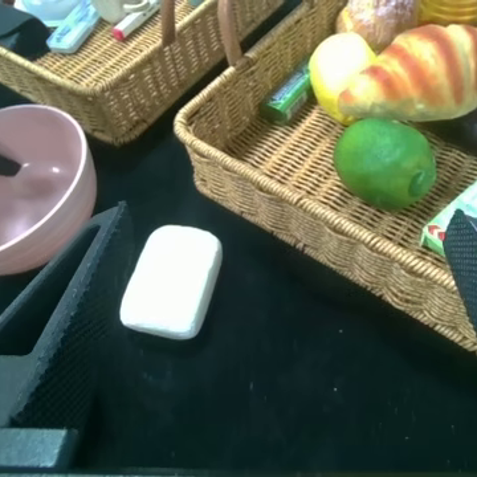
**Which edge should a side-to-side scan start from, left or right, if the striped golden-brown croissant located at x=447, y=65 is meant to come ahead of the soap bar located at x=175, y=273?
A. left
B. right**
B.

**Sliding the striped golden-brown croissant toward the soap bar? Push it left or right, as the camera sees it?
A. left
B. right**
A.

